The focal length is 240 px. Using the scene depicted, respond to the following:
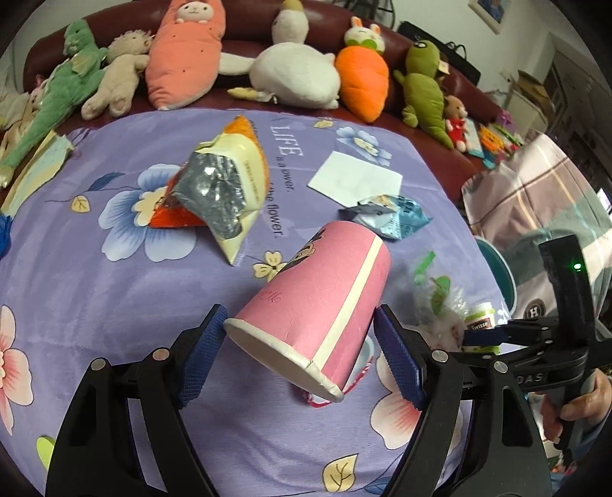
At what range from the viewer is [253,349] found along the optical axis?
0.09 m

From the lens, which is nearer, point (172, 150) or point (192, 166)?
point (192, 166)

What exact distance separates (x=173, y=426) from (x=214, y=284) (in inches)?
6.90

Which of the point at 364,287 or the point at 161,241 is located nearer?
the point at 364,287

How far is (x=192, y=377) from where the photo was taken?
7.1 centimetres

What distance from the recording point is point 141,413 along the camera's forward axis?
0.397 feet

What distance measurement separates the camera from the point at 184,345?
0.08 metres

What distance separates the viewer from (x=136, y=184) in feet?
0.83

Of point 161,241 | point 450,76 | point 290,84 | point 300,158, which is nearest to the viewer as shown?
point 161,241

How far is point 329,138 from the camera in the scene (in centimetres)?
43.0

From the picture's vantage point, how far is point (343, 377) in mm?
82

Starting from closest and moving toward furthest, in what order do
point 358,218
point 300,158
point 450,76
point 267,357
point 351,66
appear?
point 267,357 < point 358,218 < point 300,158 < point 351,66 < point 450,76

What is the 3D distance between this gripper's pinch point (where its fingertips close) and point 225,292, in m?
0.10

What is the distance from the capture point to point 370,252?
0.388 ft

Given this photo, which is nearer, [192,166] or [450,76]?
[192,166]

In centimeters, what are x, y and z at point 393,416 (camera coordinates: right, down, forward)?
(8.9, 16.0, 16.9)

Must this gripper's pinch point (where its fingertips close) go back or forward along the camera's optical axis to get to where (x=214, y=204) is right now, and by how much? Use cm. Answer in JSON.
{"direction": "forward", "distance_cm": 5.8}

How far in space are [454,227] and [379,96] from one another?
0.67 meters

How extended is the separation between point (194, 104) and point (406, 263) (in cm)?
68.9

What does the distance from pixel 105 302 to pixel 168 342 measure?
81mm

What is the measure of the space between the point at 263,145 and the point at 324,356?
0.36m

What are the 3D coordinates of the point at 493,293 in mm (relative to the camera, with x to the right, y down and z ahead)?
(346, 79, 306)

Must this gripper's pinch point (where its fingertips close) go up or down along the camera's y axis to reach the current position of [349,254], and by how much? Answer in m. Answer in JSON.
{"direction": "up", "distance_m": 0.032}

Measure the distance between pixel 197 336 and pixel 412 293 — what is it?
9.97 inches

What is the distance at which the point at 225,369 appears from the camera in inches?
6.58

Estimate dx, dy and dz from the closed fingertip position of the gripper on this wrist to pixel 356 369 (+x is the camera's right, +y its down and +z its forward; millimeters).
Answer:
(53, 76, 61)

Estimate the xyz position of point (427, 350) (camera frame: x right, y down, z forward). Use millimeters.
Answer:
(49, 39, 74)
